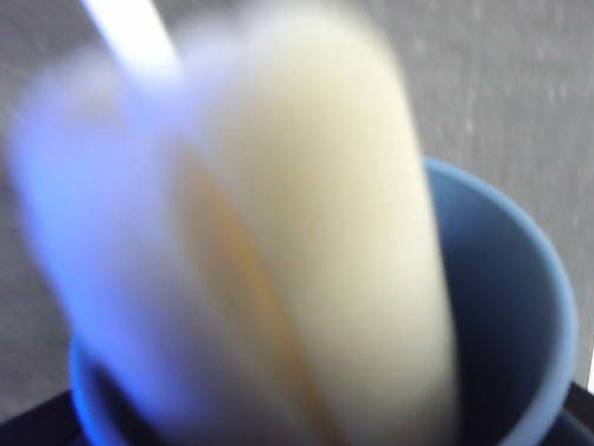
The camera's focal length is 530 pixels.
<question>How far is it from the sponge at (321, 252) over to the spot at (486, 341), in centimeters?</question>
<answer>3.8</answer>
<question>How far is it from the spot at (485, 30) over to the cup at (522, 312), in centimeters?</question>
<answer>33.6</answer>
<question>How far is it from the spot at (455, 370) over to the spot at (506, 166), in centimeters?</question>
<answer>35.9</answer>
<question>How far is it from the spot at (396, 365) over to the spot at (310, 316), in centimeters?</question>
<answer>1.8</answer>
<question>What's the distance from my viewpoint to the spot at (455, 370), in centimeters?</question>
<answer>11.3</answer>
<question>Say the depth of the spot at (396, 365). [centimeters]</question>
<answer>9.3</answer>
